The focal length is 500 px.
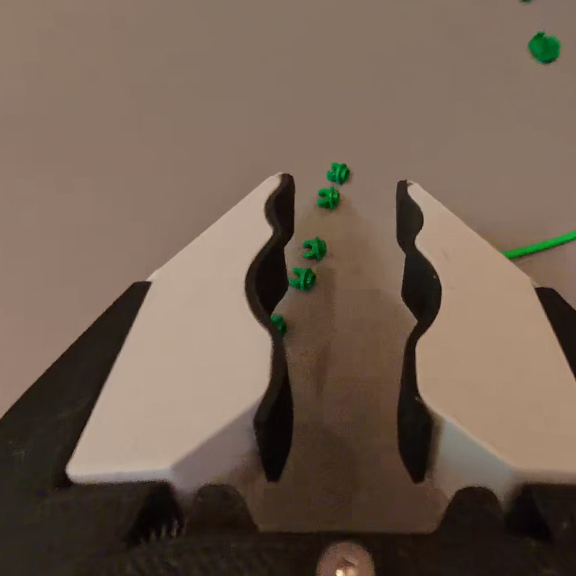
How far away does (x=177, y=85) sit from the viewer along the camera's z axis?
0.182 metres

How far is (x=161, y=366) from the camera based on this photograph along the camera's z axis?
0.272ft

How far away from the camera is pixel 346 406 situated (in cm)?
16.0

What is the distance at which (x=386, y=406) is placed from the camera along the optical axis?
0.162 metres

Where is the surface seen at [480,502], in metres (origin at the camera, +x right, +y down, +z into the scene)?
(0.024, 0.025, 0.060)

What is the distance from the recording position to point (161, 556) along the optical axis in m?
0.057

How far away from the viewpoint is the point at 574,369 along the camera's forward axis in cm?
7.4

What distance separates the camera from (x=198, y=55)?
18.8cm

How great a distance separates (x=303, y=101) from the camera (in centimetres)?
19.0

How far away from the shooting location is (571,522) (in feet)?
0.189
